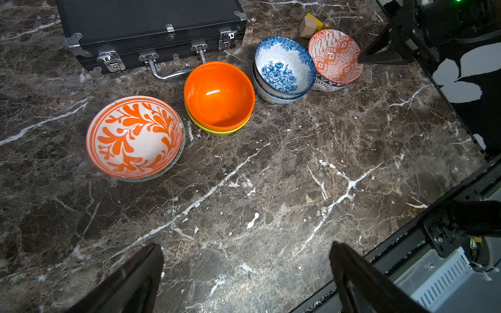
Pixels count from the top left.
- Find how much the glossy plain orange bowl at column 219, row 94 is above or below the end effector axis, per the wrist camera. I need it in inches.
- 1.2 in up
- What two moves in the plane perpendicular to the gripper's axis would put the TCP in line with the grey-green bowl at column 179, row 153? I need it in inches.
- 3.6 in to the left / 0.9 in down
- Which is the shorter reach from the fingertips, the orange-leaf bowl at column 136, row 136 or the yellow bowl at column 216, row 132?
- the yellow bowl
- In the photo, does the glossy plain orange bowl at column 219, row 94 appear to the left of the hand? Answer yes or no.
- yes
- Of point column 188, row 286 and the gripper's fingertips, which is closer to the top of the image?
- the gripper's fingertips
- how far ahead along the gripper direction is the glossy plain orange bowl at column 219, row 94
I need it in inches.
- 10.3 in
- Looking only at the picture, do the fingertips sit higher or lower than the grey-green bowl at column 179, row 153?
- lower
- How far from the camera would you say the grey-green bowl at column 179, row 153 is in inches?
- 9.4 in
